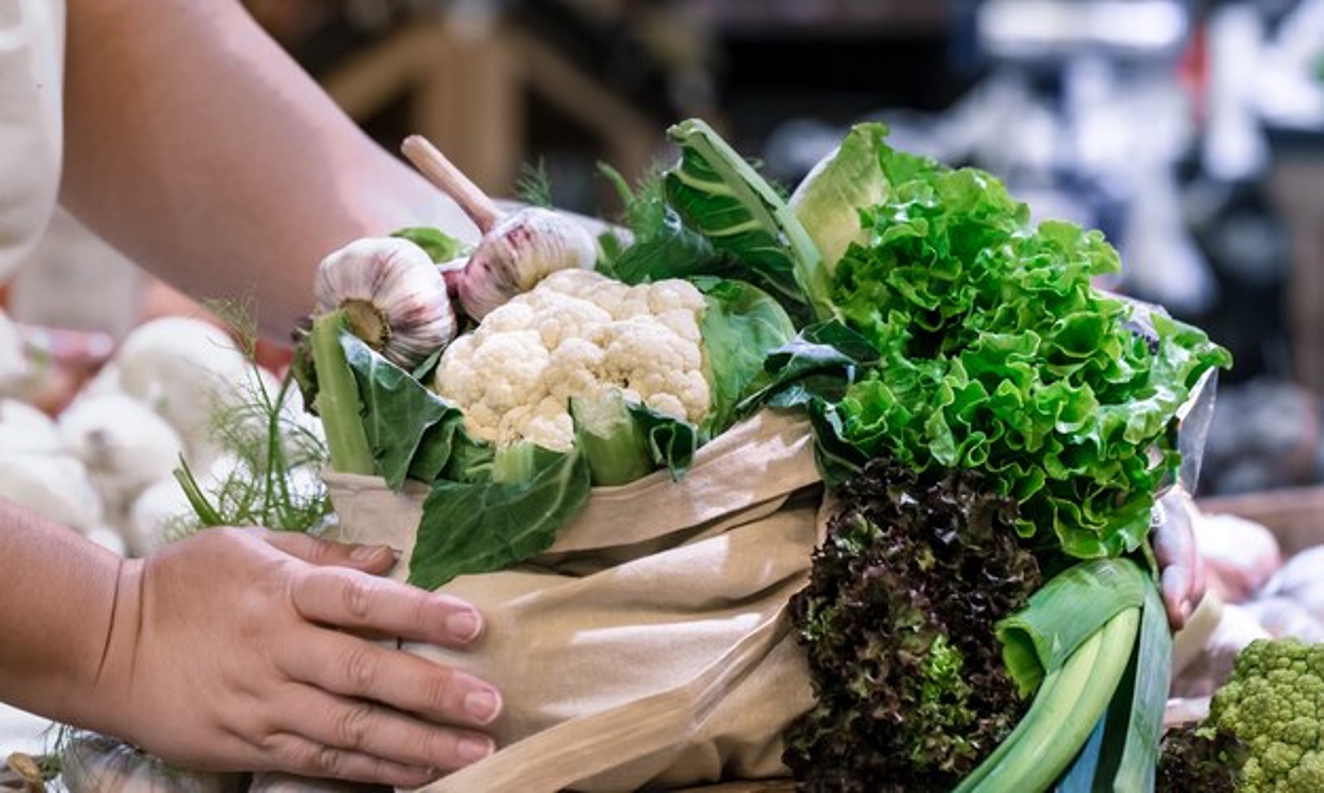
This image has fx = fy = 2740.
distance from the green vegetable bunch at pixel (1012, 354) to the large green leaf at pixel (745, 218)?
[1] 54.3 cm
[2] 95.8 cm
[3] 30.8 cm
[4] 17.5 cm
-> [4]
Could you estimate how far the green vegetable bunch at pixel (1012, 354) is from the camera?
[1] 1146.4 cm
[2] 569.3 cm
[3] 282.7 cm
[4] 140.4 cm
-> [4]
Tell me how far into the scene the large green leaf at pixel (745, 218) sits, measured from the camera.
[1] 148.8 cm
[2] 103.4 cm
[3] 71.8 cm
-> [1]
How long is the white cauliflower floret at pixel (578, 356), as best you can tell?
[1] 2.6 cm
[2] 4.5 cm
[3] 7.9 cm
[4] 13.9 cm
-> [4]
